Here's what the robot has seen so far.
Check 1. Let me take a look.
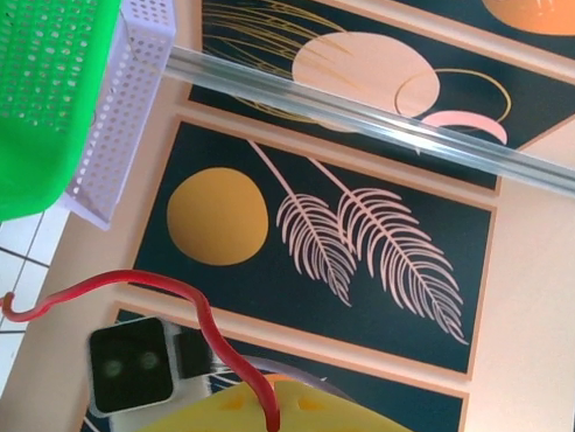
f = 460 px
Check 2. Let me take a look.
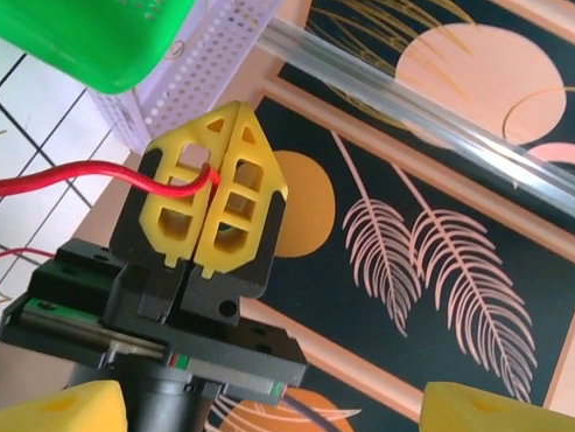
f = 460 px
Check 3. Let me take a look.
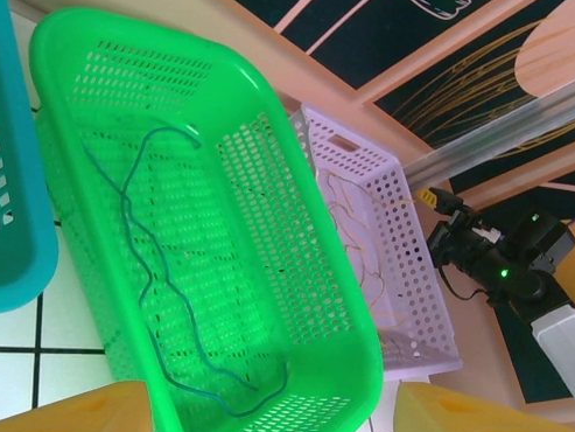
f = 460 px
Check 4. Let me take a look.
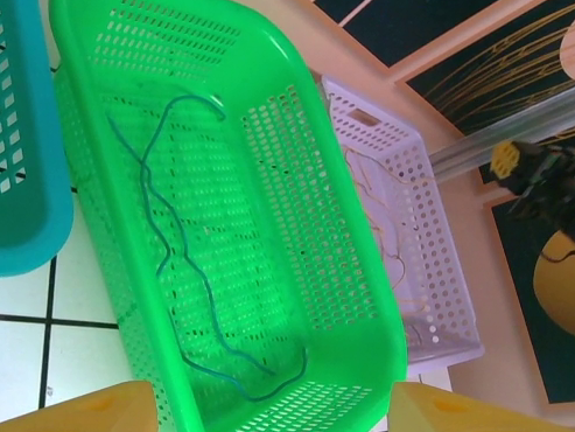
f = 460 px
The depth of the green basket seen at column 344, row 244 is 45.2cm.
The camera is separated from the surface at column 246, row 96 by 48.6cm.
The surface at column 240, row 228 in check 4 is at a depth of 45.7cm.
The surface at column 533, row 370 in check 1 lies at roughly 84.2cm from the camera.
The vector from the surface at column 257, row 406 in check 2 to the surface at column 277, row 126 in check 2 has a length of 44.0cm.
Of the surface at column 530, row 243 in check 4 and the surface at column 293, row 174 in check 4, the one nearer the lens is the surface at column 293, row 174 in check 4.
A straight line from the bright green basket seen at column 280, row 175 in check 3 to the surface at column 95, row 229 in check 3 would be 25.0cm long.
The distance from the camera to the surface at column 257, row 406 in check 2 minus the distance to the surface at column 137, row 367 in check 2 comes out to 48.3cm.
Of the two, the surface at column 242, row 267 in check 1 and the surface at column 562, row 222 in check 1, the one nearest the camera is the surface at column 242, row 267 in check 1.
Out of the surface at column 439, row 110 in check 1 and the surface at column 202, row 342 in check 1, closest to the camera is the surface at column 202, row 342 in check 1.
